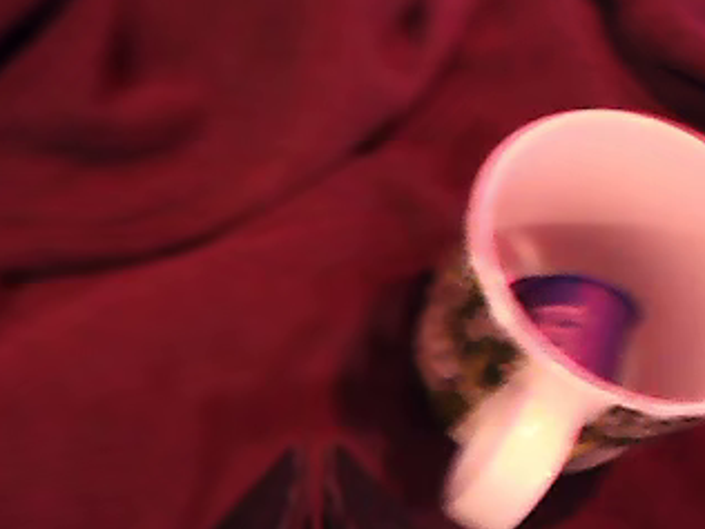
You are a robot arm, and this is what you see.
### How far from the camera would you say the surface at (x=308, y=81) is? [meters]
Looks like 0.311 m.

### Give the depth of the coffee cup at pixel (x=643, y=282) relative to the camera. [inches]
Around 11.8 in.

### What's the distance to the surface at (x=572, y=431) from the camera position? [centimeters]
Maybe 24.0 cm.

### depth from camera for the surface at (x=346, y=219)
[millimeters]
The surface at (x=346, y=219) sits about 316 mm away.

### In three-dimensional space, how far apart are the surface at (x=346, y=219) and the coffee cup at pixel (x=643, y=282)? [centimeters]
Straight line: 8.9 cm.

